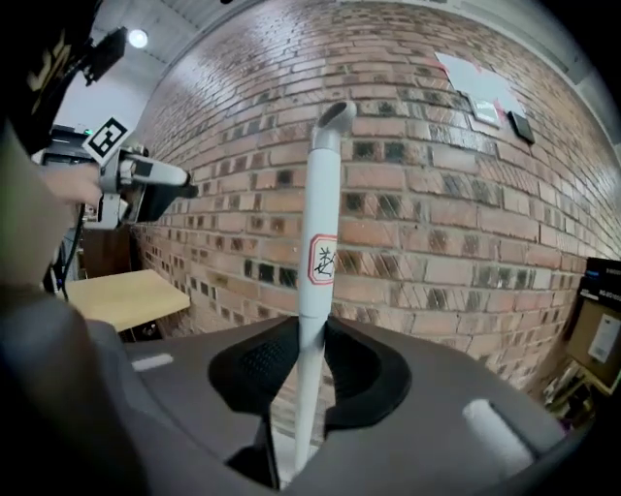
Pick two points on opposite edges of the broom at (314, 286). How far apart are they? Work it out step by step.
Physical size: about 2.3 cm
Edge pixels: (299, 284), (332, 289)
Apparent size = sqrt((332 - 299)^2 + (289 - 284)^2) = 33 px
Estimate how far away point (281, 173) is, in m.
0.326
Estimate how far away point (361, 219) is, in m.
0.278
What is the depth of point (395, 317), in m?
0.266
